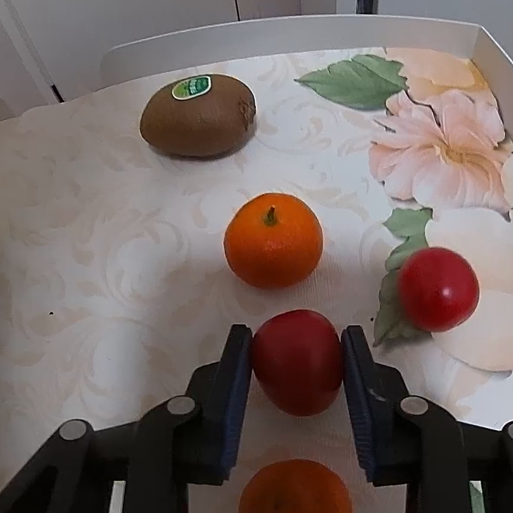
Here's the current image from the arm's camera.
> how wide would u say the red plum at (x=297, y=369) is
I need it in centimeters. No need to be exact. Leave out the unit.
3
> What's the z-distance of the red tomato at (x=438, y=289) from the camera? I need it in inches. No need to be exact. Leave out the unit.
5
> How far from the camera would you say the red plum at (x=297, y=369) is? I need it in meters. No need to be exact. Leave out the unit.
0.11
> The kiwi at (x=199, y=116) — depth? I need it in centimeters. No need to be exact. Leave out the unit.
16
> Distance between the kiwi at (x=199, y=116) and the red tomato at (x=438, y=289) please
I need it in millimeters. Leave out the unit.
131
